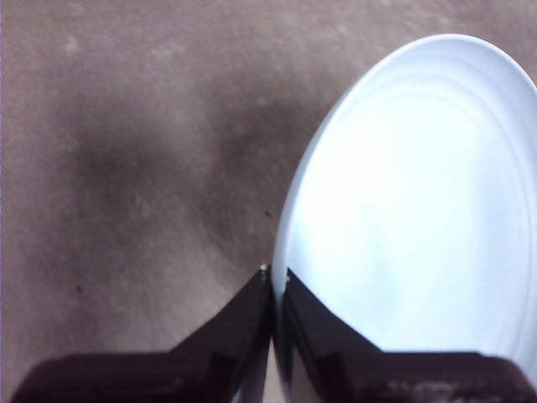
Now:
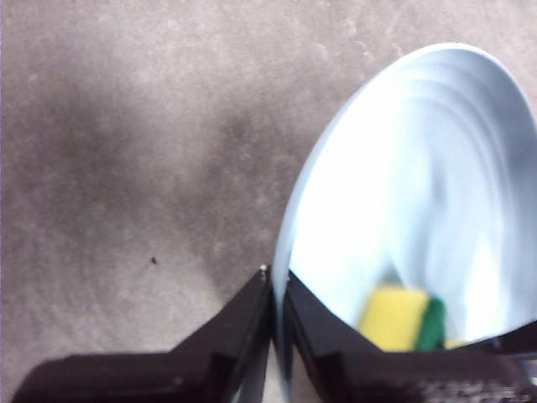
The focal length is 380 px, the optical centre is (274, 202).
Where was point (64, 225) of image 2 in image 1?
[218, 188]
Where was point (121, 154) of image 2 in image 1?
[249, 147]
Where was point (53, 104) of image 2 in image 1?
[211, 117]
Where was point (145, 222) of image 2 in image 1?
[264, 190]
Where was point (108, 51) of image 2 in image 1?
[241, 85]
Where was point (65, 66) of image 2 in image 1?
[216, 94]
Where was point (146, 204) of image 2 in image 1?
[264, 179]
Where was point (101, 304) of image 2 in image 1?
[239, 236]
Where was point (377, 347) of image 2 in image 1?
on the gripper
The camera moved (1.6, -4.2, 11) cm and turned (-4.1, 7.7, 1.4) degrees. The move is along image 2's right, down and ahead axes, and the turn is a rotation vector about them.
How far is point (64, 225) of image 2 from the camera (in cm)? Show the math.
In image 1: (218, 188)
Lens distortion: small
Without the rotation = (218, 188) rotated by (4.1, -7.7, -1.4) degrees = (163, 162)
Shift in x = 163 - 64 = 99 px
Pixels from centre = 163 - 274 = -111 px
Depth = (focal length × move right - pixels from centre × move ahead) / shift = (380 × 1.6 - (-111) × 11) / 99 = (608 - (-1221)) / 99 = 1829 / 99 = 18.5 cm
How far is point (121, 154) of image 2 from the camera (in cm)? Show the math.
In image 1: (249, 147)
Lens distortion: small
Without the rotation = (249, 147) rotated by (4.1, -7.7, -1.4) degrees = (195, 119)
Shift in x = 195 - 121 = 74 px
Pixels from centre = 195 - 274 = -79 px
Depth = (focal length × move right - pixels from centre × move ahead) / shift = (380 × 1.6 - (-79) × 11) / 74 = (608 - (-869)) / 74 = 1477 / 74 = 20.0 cm
